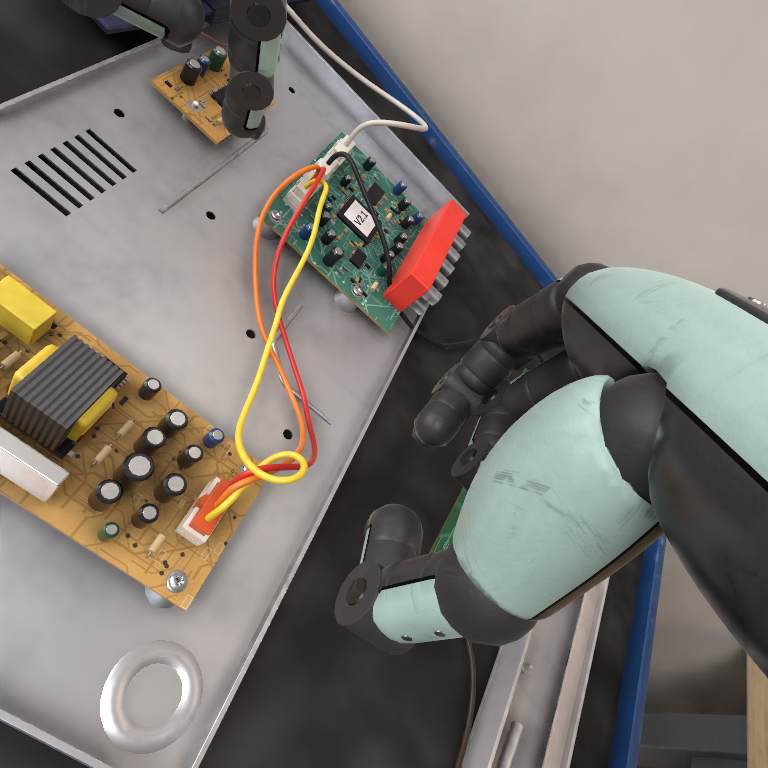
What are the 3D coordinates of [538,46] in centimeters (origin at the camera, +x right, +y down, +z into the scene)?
(11.2, -24.4, 40.3)

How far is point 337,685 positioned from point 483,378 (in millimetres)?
146

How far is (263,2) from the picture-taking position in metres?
0.130

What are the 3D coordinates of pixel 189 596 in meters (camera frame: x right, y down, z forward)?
(-0.065, 0.071, 0.187)

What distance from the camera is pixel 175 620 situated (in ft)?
0.626

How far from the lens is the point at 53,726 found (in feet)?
0.526

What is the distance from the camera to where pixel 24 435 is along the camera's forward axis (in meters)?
0.176

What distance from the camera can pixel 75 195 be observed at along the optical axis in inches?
9.05

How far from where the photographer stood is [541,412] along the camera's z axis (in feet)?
0.268

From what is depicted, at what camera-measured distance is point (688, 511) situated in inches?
2.42

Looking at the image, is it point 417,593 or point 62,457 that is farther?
point 62,457

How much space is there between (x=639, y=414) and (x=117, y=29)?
0.304 m

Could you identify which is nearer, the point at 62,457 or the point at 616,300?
the point at 616,300

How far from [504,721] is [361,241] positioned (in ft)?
0.817

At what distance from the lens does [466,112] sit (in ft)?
1.480

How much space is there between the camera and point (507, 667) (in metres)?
0.265

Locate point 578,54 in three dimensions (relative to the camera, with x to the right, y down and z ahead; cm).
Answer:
(13.8, -23.3, 39.5)

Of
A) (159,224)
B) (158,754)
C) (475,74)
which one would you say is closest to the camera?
(158,754)

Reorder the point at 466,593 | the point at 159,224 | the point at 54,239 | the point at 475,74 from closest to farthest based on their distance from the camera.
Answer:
1. the point at 466,593
2. the point at 54,239
3. the point at 159,224
4. the point at 475,74

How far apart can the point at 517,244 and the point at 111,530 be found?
37.6 cm

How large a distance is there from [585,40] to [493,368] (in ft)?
1.151

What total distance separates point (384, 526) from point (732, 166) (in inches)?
15.95

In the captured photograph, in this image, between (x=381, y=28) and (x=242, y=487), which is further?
(x=381, y=28)
